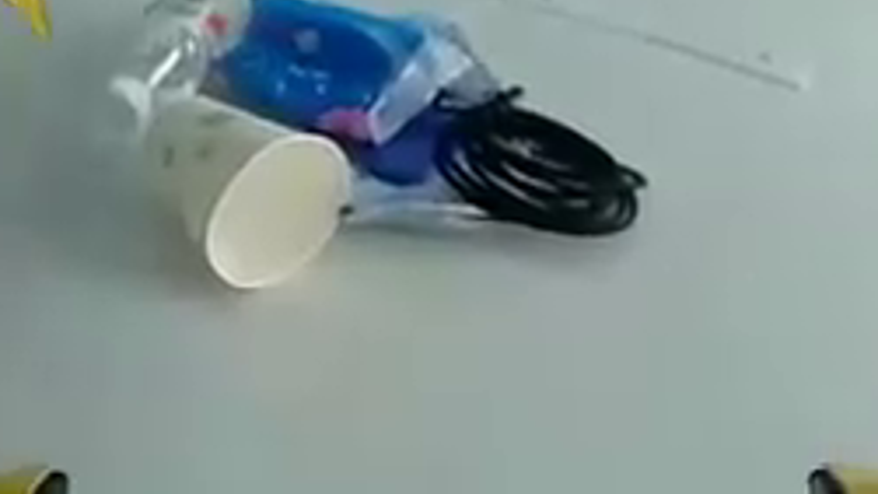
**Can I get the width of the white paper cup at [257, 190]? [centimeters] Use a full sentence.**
The width across the white paper cup at [257, 190] works out to 6.6 centimeters.

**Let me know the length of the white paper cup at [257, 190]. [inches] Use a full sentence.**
Physically, the white paper cup at [257, 190] is about 3.6 inches in length.

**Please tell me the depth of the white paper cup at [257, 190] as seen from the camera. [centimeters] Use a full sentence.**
Relative to the camera, the white paper cup at [257, 190] sits at a depth of 30.4 centimeters.

